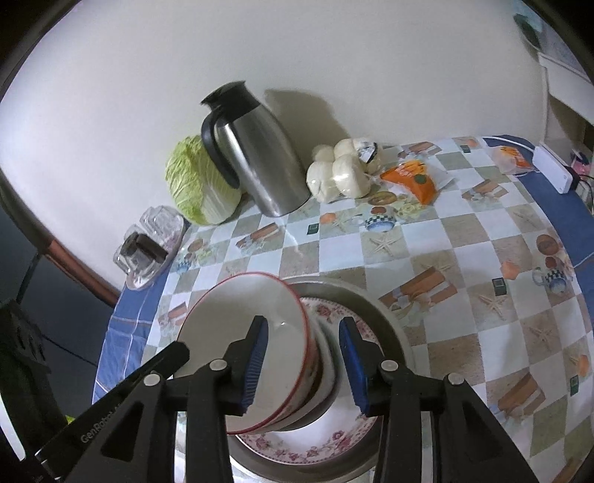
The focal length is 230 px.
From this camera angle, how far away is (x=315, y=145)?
1.546ft

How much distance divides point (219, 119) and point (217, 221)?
24.6 cm

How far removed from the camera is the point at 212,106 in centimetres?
29.4

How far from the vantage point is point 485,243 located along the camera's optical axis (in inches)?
9.74

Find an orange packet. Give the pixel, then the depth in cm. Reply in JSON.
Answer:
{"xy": [412, 178], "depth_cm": 32.3}

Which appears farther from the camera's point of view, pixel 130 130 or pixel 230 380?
pixel 130 130

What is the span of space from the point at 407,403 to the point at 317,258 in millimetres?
296

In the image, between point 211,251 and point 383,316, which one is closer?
point 383,316

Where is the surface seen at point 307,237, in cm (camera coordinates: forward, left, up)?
(38.5, -1.1, 4.2)

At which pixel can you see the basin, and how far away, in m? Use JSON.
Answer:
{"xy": [375, 308], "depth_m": 0.216}

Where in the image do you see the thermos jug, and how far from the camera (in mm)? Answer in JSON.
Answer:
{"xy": [253, 160], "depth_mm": 367}

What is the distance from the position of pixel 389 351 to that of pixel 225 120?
396 millimetres

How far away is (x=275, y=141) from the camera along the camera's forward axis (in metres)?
0.36

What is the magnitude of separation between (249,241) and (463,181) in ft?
1.42

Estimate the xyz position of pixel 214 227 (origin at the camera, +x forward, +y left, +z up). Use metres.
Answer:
(0.530, 0.214, 0.085)

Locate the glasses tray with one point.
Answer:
(152, 245)

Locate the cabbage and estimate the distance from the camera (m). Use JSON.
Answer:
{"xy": [197, 186], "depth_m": 0.410}

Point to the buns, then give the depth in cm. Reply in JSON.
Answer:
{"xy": [342, 175], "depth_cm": 35.8}

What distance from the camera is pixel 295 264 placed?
35.9 cm

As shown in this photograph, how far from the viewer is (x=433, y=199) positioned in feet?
1.08

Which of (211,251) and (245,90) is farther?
(211,251)

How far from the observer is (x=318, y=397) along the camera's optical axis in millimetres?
134

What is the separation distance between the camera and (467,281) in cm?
23.5
